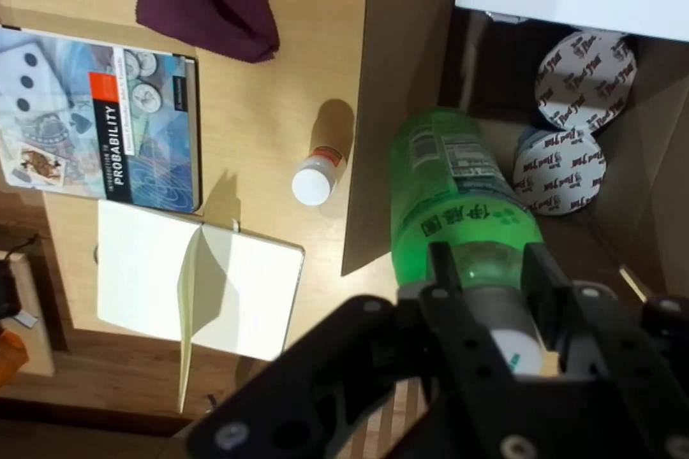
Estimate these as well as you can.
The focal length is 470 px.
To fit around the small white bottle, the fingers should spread 0.04 m.
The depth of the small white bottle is 0.52 m.
